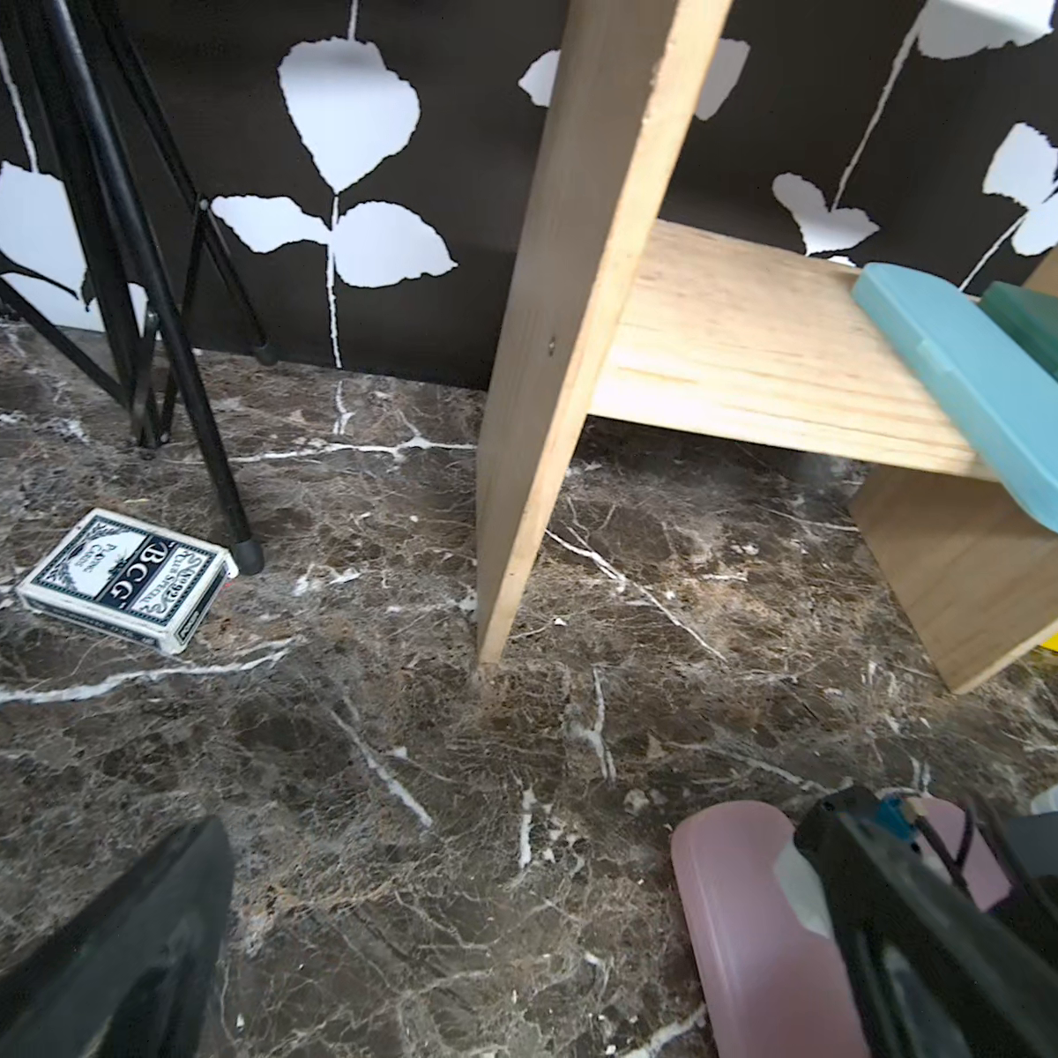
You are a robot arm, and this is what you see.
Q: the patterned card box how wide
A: Best guess: 0.068 m.
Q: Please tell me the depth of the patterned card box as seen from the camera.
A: 0.355 m from the camera.
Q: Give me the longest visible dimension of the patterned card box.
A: It's 0.096 m long.
